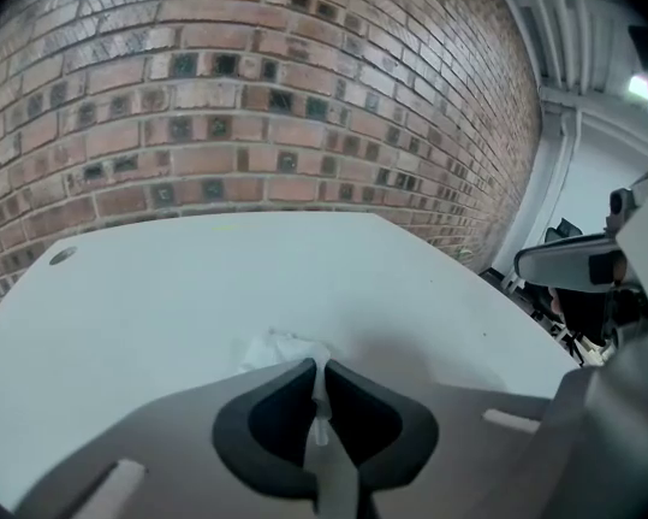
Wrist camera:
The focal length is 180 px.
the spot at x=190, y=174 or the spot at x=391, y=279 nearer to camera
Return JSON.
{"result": "spot at x=391, y=279"}
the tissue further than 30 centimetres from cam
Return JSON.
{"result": false}
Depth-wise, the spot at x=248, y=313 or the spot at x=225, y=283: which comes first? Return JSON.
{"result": "spot at x=248, y=313"}
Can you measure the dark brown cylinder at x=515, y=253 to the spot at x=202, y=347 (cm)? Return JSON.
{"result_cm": null}
